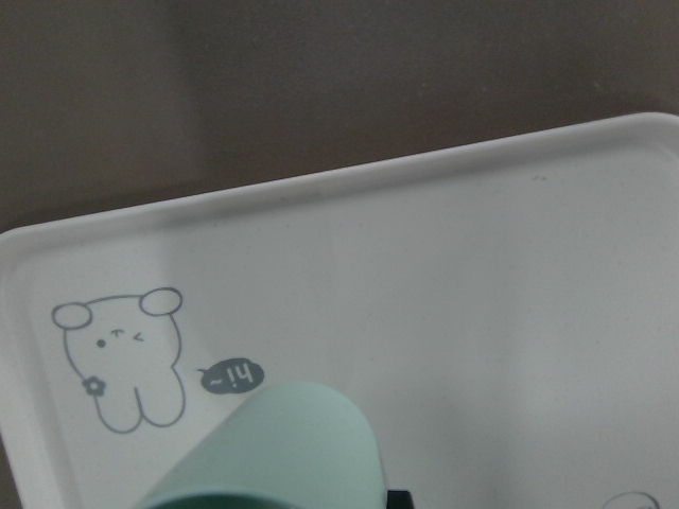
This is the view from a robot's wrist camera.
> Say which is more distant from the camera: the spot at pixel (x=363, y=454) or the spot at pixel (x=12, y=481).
The spot at pixel (x=12, y=481)
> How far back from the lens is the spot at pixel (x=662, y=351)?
20.1 centimetres
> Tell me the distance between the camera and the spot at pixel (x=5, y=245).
20.7 centimetres
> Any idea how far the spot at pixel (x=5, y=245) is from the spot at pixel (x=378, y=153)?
16.2 centimetres
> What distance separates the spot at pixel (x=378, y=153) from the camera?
19.8 centimetres
